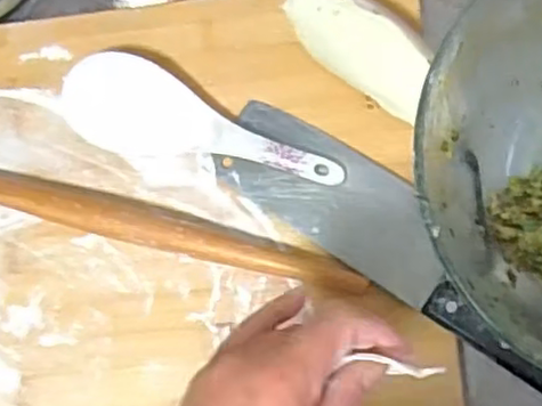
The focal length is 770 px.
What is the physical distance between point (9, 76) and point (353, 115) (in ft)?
0.86

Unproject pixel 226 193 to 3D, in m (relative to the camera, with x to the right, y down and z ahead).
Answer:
(-0.031, -0.007, 0.554)

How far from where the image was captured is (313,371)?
310mm

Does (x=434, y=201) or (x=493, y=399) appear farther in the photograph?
(x=493, y=399)

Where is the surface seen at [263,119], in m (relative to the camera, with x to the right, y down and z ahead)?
(-0.005, -0.060, 0.556)

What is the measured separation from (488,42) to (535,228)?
0.13m

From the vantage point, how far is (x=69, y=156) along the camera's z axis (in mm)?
583

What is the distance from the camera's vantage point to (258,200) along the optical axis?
547 millimetres

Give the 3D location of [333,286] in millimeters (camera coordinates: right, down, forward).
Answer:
(43, 57, 523)

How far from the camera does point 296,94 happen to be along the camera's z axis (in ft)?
1.85

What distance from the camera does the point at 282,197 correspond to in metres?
0.54

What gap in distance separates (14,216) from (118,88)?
0.411 ft

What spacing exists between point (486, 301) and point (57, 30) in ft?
1.21

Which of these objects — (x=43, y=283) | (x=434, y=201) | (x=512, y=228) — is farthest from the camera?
(x=43, y=283)

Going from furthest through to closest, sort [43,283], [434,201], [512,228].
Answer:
[43,283] > [512,228] > [434,201]

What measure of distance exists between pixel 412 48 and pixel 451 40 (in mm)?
61

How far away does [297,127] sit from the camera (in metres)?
0.55

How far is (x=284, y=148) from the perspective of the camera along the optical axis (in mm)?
541

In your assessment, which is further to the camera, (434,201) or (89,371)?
(89,371)

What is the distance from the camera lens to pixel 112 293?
56.7 cm

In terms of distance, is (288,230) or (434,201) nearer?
(434,201)

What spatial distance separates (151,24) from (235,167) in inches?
5.10

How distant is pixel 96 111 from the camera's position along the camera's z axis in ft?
1.81
